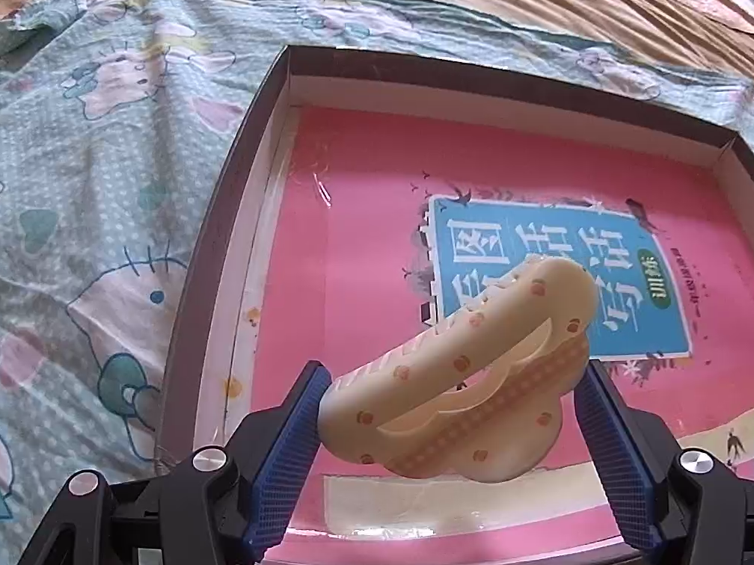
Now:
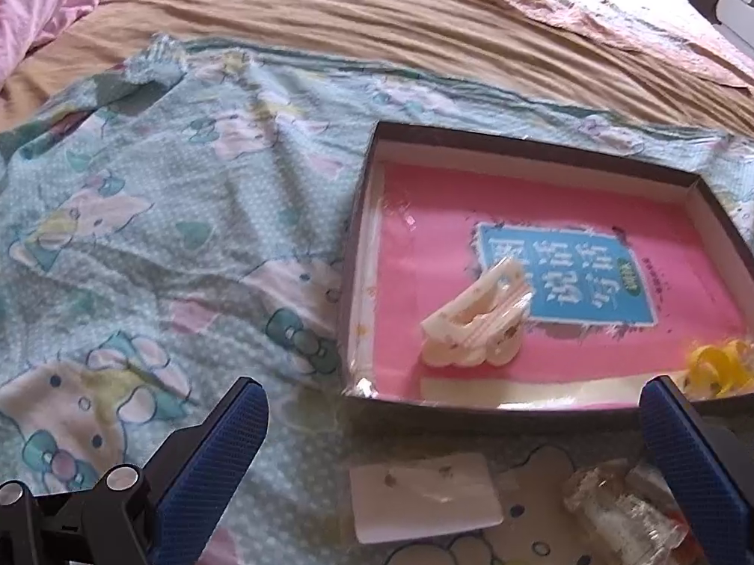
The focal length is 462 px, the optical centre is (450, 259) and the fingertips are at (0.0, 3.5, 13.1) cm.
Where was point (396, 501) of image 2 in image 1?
out of view
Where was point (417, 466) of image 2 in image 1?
out of view
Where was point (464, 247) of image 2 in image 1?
[407, 235]
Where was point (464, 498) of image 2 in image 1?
out of view
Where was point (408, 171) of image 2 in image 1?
[332, 118]
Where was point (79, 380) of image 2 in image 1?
out of view
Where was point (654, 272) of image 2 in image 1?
[686, 270]
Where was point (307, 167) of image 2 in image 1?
[188, 119]
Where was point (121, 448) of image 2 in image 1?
out of view
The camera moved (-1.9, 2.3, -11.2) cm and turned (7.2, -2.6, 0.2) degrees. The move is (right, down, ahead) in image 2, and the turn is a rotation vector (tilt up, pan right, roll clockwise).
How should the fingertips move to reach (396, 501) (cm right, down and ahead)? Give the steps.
In image 1: out of view, so can't triangulate
Estimated depth ~ 18.0 cm
Right of the camera ~ -2.3 cm
Down from the camera ~ 10.5 cm
From the fingertips = (right, down, depth) - fingertips = (-2.3, 10.5, 18.0) - (0.0, 3.5, 13.1) = (-2.3, 7.0, 4.9) cm
Is that point where the fingertips would close? no
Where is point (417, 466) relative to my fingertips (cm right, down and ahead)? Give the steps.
In image 1: out of view, so can't triangulate
Estimated depth ~ 19.5 cm
Right of the camera ~ -1.5 cm
Down from the camera ~ 9.5 cm
From the fingertips = (right, down, depth) - fingertips = (-1.5, 9.5, 19.5) - (0.0, 3.5, 13.1) = (-1.5, 6.0, 6.4) cm
Is that point where the fingertips would close? no
